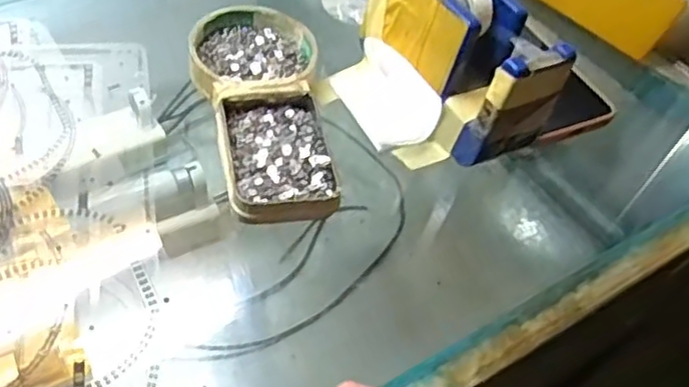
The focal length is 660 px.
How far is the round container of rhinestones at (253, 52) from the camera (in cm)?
43.4
